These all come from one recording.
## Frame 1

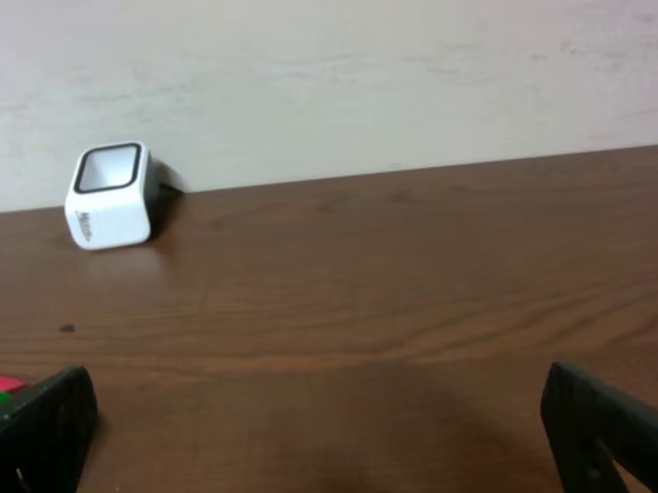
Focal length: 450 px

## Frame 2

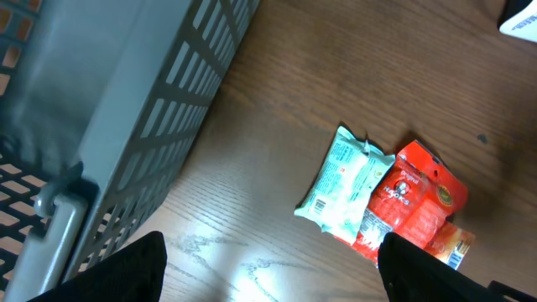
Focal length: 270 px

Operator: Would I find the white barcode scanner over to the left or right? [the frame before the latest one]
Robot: left
